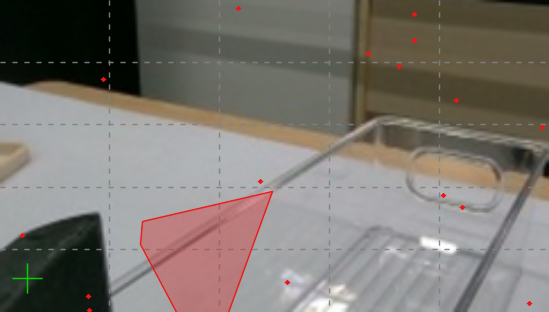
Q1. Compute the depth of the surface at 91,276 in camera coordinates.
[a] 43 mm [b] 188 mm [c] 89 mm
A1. c

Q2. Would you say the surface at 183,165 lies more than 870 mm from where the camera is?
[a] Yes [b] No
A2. b

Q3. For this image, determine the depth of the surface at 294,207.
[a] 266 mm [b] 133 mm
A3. a

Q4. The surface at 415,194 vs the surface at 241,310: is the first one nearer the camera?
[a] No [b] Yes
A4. a

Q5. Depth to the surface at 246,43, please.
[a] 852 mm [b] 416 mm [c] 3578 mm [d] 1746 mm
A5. d

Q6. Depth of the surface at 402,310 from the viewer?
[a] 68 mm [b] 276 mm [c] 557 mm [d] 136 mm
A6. b

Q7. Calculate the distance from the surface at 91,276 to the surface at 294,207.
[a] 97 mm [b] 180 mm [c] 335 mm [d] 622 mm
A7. b

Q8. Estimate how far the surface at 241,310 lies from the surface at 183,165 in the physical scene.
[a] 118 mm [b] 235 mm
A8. b

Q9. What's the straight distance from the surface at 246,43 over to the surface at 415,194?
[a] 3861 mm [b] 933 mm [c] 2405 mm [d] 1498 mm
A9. d

